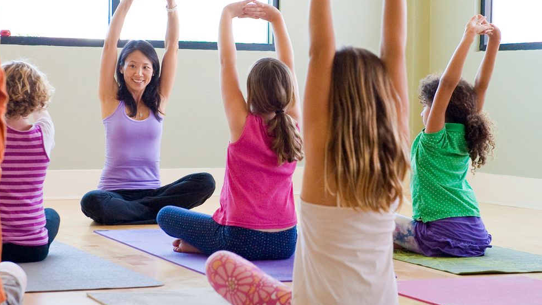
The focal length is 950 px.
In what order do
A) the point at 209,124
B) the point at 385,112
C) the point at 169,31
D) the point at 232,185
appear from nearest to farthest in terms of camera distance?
the point at 385,112
the point at 232,185
the point at 169,31
the point at 209,124

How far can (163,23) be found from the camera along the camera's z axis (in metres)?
6.27

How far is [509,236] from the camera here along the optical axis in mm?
4420

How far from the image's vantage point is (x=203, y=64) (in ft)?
20.4

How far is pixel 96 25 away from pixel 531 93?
273 cm

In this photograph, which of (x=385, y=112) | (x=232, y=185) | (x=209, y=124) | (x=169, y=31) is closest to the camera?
(x=385, y=112)

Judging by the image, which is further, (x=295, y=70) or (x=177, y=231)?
(x=295, y=70)

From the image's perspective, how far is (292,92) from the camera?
3204 mm

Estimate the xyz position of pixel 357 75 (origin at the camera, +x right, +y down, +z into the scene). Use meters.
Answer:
(0.18, -0.16, 1.95)

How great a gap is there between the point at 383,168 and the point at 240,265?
1.38 ft

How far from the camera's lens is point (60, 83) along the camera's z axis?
5.85 meters

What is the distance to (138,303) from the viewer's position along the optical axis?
269cm

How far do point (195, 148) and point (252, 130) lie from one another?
297cm

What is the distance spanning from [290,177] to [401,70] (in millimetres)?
1472

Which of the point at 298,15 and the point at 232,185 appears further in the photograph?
the point at 298,15

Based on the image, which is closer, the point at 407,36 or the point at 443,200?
the point at 443,200

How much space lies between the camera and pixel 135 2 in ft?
20.5

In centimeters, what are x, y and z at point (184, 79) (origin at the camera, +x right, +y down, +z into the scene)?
(-56, -47, 616)

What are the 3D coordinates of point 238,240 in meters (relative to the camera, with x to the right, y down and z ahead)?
(-0.12, 0.32, 3.44)

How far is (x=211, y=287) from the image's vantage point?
9.90 ft

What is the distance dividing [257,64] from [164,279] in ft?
2.54

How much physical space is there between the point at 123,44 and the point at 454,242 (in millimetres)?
3051

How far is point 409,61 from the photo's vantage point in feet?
21.9
